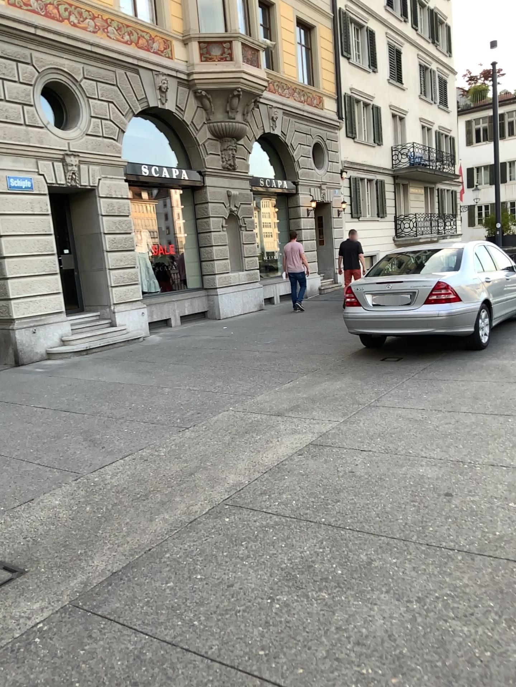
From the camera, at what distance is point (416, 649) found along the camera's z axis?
206 cm

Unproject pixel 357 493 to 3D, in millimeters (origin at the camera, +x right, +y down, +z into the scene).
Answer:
(589, 913, 3418)

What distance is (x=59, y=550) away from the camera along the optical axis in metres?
3.11

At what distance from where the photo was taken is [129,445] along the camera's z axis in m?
4.67

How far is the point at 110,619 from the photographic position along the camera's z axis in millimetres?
2418

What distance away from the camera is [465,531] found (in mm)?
2850

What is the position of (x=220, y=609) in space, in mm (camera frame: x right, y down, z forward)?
(-163, 1132, 2412)

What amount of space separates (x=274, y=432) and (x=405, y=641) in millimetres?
2693

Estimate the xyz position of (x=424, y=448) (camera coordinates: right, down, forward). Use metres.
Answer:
(1.17, 0.75, 4.03)

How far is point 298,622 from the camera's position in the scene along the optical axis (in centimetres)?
227

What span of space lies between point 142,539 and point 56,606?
24.6 inches

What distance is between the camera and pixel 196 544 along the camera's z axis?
300cm

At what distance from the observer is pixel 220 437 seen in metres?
4.72

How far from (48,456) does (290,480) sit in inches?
80.1

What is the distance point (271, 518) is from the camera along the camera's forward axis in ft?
10.6

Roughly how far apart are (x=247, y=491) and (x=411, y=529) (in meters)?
1.10
